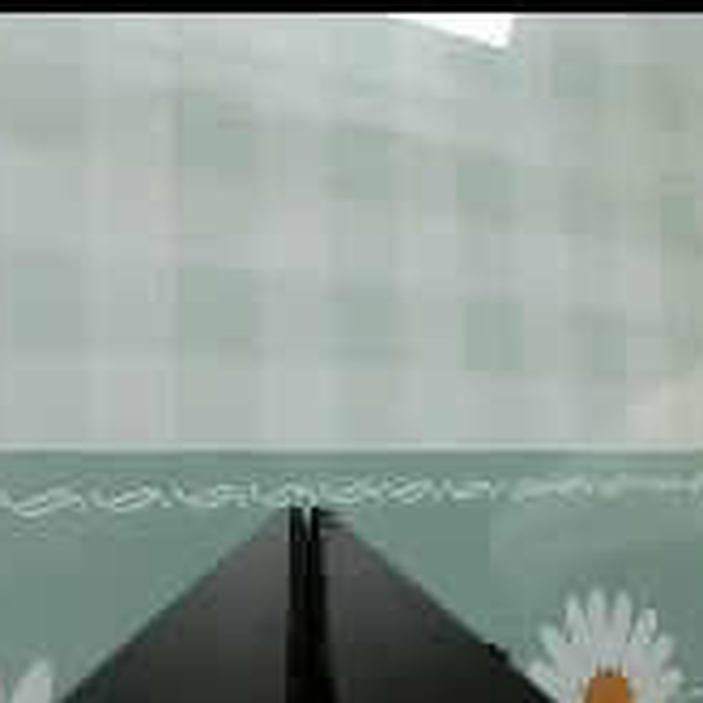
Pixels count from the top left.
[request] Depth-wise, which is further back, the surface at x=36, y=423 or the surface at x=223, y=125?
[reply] The surface at x=223, y=125
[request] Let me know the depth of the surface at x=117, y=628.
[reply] Approximately 14.8 inches
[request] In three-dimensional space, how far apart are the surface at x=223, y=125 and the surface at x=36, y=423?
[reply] Approximately 6.1 inches
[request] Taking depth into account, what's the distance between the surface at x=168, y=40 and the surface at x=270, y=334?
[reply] Approximately 5.2 inches
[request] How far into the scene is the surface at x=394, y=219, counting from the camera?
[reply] Approximately 19.2 inches
